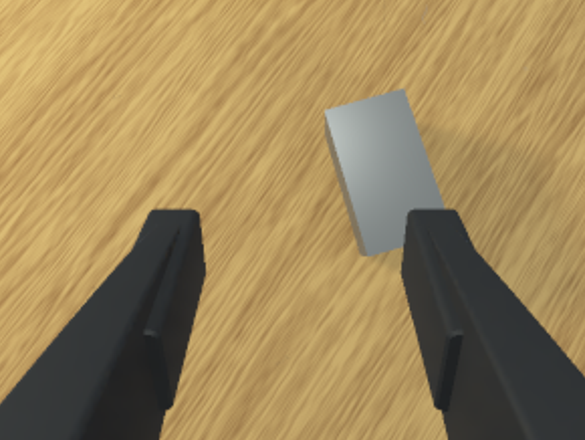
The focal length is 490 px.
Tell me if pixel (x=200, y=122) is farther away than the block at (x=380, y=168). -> Yes
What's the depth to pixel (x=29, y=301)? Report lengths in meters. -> 0.279 m, roughly.
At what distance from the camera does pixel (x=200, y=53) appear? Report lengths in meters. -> Its depth is about 0.279 m.
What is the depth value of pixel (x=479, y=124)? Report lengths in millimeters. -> It's 267 mm away.
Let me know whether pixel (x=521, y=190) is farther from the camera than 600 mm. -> No
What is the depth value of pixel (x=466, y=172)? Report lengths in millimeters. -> It's 266 mm away.
